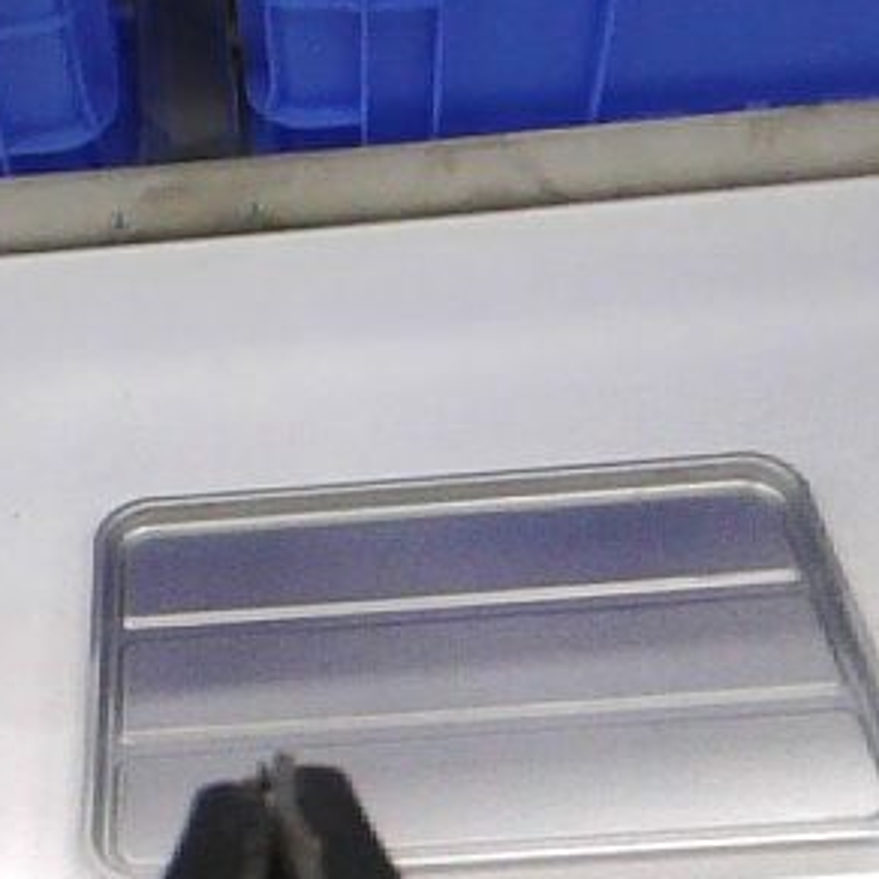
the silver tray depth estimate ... 17.8 inches
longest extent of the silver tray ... 9.2 inches
